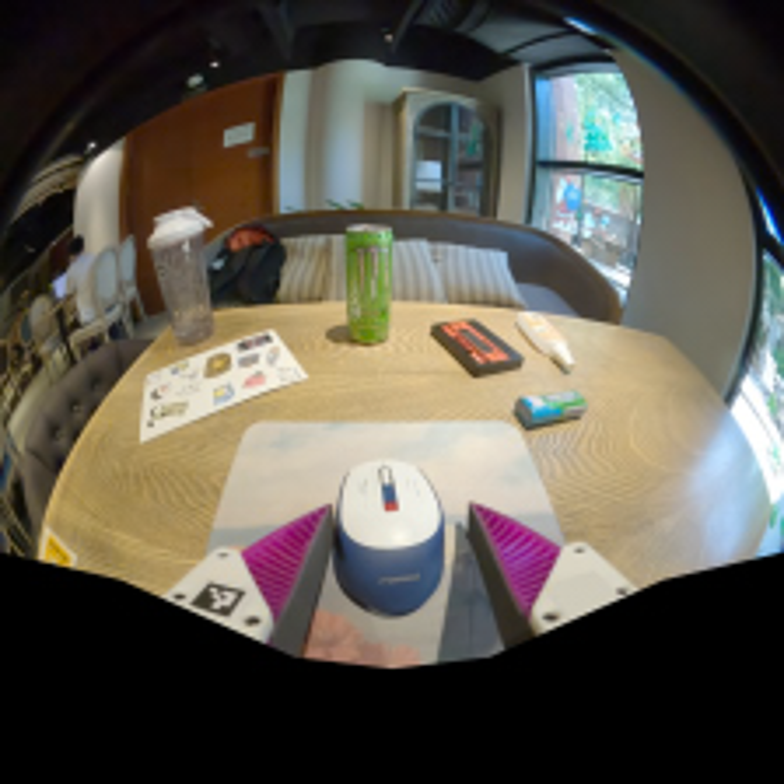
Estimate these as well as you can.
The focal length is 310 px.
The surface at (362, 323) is 30 mm above the tabletop.
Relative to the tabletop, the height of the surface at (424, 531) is 44 mm.
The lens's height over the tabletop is 204 mm.
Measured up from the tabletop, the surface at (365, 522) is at 44 mm.
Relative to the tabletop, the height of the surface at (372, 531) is 45 mm.
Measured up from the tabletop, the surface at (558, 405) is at 21 mm.
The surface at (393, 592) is 28 mm above the tabletop.
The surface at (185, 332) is 25 mm above the tabletop.
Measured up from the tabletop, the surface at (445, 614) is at 0 mm.
